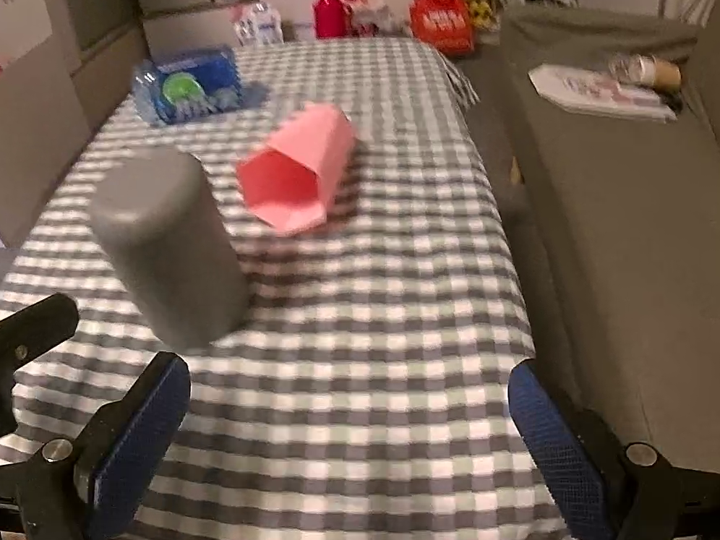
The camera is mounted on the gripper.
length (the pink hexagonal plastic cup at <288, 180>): 10.4 cm
